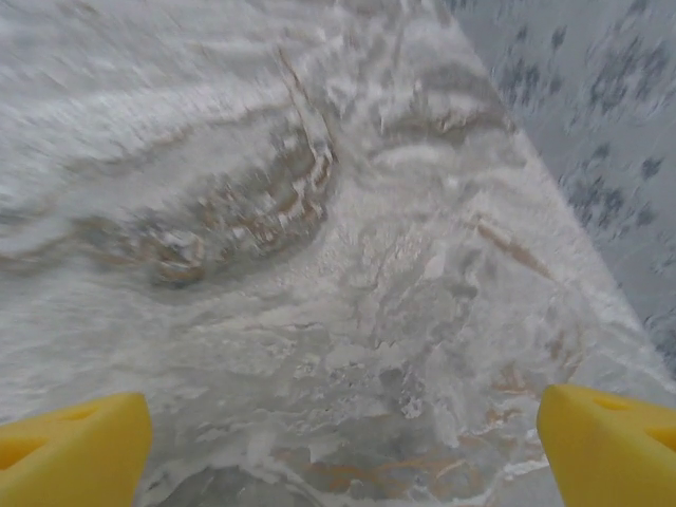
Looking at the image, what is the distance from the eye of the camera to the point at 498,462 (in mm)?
160

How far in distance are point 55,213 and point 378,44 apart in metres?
0.20

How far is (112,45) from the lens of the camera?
194 mm

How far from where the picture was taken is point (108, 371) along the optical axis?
5.32 inches

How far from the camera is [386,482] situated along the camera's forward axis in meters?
0.14

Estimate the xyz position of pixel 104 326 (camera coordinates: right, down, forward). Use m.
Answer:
(-0.081, 0.025, 0.140)

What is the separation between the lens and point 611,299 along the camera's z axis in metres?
0.22

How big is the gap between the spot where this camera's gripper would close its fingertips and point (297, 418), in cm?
5.9

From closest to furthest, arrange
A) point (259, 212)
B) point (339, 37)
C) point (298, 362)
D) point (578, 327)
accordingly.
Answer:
1. point (298, 362)
2. point (259, 212)
3. point (578, 327)
4. point (339, 37)

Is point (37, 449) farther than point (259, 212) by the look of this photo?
No

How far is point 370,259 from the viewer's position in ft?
0.60

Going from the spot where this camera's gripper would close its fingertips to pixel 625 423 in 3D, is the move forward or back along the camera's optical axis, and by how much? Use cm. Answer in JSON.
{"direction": "back", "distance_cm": 2.2}

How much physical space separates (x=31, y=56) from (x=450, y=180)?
20.4 cm

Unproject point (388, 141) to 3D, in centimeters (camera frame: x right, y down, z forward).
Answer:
(2.6, -6.0, 21.9)

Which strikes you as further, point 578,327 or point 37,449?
point 578,327

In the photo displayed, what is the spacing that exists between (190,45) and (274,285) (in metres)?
0.14

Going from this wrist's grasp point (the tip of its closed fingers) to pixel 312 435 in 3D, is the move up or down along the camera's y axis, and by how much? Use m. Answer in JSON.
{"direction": "down", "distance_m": 0.029}

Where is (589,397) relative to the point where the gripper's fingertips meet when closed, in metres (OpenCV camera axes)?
(0.049, -0.007, -0.012)

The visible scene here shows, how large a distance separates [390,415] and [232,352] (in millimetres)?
64

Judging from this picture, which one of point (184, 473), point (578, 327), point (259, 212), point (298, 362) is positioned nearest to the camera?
point (184, 473)

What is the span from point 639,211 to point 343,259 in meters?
0.21

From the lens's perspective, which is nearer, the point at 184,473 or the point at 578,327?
the point at 184,473

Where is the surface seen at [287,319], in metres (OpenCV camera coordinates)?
(-0.020, 0.025, 0.161)

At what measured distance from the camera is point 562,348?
0.19 meters

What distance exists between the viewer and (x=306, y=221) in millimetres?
183

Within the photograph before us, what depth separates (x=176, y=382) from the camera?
0.458 ft
